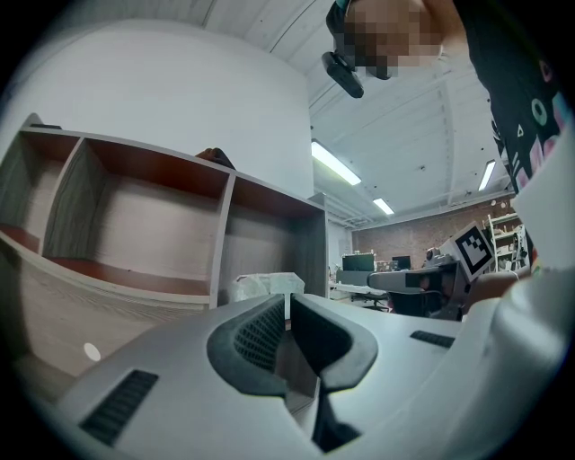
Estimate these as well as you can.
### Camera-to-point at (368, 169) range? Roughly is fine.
I'd say 262 cm.

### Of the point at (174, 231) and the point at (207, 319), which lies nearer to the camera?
Going with the point at (207, 319).

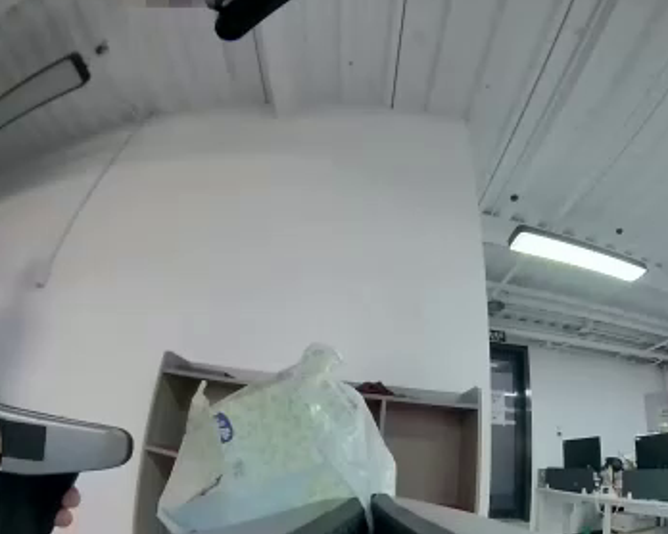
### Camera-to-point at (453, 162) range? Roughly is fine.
I'd say 157 cm.

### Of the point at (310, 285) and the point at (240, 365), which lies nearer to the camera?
Going with the point at (240, 365).

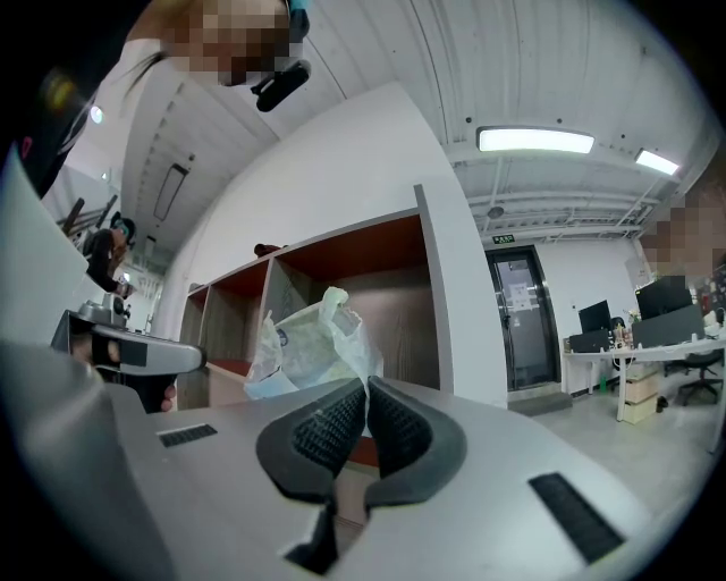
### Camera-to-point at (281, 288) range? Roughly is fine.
I'd say 29 cm.

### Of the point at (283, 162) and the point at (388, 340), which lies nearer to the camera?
Going with the point at (388, 340).

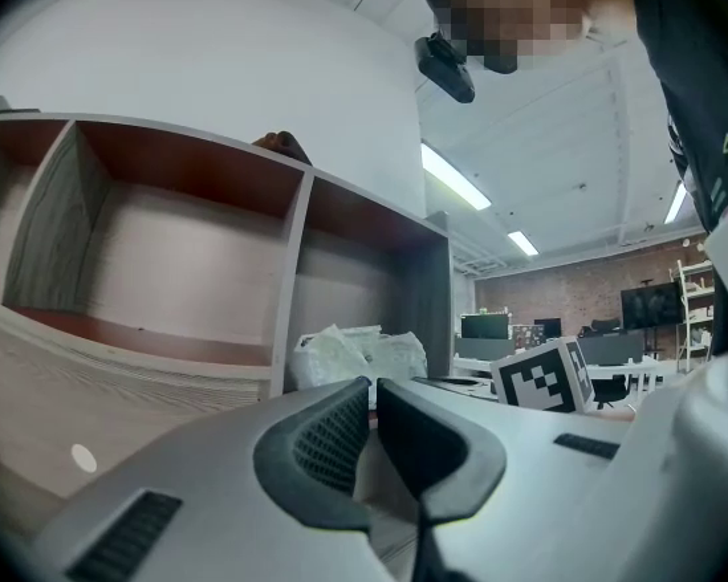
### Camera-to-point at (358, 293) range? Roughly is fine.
I'd say 38 cm.

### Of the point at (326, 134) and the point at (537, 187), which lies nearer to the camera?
Going with the point at (326, 134).

